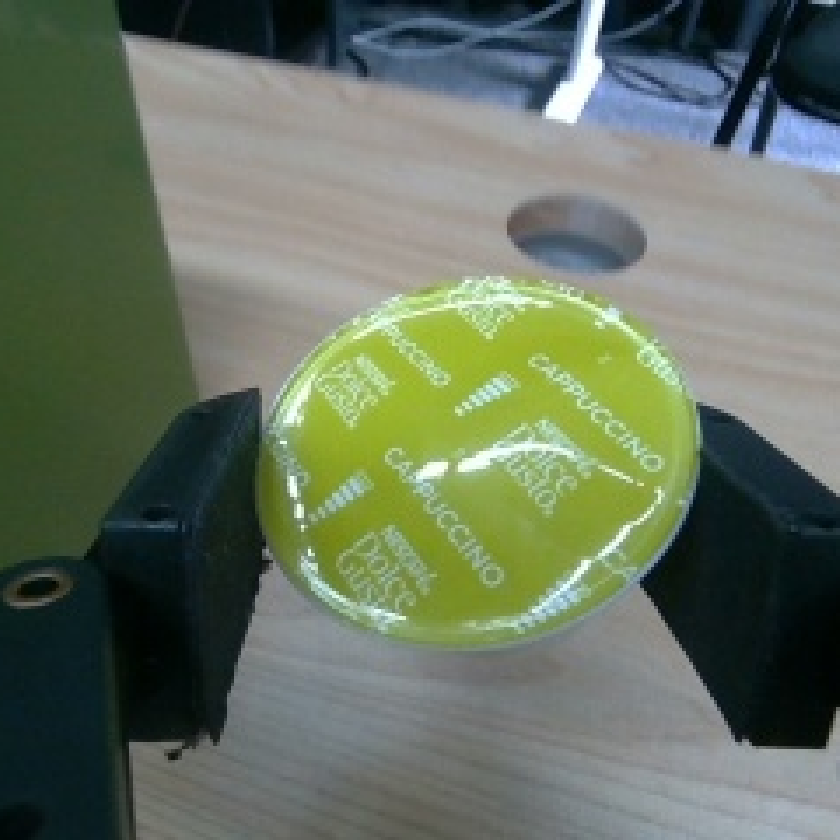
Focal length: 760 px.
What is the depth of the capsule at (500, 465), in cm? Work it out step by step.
Actual size ≈ 4.9 cm
Edges: (267, 436), (691, 489)
Size in the image = √((691 - 267)² + (489 - 436)²) = 427 px
Distance from the camera = focal length · actual size / size in the image = 760 · 4.9 / 427 = 8.7 cm
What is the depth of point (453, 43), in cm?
175.7
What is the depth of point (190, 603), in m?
0.07
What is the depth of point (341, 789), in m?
0.15
